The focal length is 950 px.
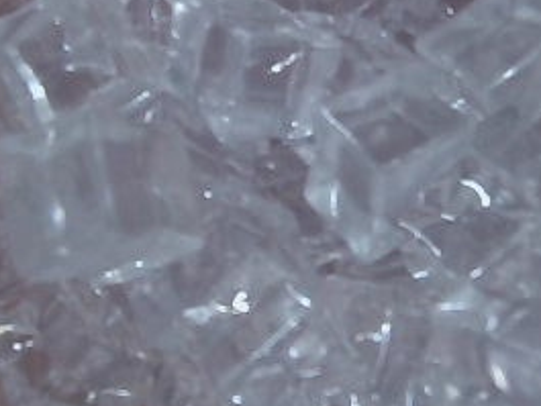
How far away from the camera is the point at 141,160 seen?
14.8 cm

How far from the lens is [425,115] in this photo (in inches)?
6.59

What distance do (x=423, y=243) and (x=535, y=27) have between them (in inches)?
1.99

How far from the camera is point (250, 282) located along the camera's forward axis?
5.81 inches

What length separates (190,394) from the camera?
142mm

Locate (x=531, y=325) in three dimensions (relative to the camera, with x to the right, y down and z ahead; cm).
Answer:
(3.8, 1.8, 14.2)

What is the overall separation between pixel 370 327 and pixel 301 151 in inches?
1.48

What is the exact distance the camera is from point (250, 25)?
17.1cm

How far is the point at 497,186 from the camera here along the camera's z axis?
0.542 ft

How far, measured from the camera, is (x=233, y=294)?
0.147 m

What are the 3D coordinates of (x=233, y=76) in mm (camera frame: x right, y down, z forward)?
(-7, -23, 170)

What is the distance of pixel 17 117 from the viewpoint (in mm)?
161

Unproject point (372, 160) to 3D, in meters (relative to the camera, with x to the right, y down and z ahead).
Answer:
(0.017, -0.007, 0.163)

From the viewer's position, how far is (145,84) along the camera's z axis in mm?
156
